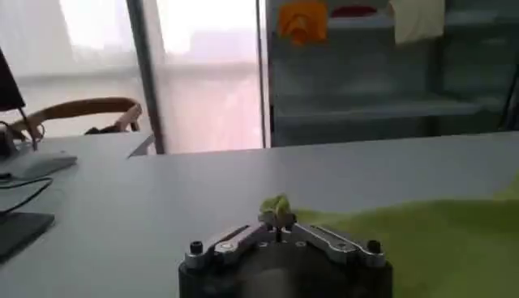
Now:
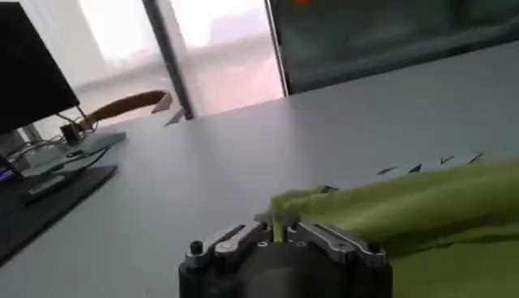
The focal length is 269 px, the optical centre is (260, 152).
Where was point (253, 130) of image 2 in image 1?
[240, 193]
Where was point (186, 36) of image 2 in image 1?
[167, 44]
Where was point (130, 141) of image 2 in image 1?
[81, 168]
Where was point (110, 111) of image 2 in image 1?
[66, 112]
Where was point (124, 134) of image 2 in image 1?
[74, 158]
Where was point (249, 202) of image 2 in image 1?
out of view
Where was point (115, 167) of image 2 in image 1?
[52, 217]
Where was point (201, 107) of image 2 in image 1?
[171, 123]
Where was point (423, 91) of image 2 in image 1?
[434, 179]
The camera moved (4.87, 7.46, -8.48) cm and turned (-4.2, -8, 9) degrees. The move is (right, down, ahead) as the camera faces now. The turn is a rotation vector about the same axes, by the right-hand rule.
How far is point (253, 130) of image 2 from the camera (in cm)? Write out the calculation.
Same point in image 1: (240, 193)
Lens distortion: small
With the camera's turn undone = (240, 193) rotated by (4.2, 8, -9) degrees = (283, 173)
Shift in y = 173 - 130 = 43 px
Pixels from centre = 173 - 152 = 21 px
Depth = (focal length * move down - pixels from centre * move ahead) / shift = (269 * 7.46 - 21 * (-8.48)) / 43 = (2006.74 - (-178.08)) / 43 = 2184.82 / 43 = 50.8 cm
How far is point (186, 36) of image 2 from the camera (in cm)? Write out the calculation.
Same point in image 1: (167, 44)
Lens distortion: small
With the camera's turn undone = (167, 44) rotated by (4.2, 8, -9) degrees = (188, 39)
Shift in y = 39 - 36 = 3 px, too small to triangulate
Estimated depth ~ 165.4 cm
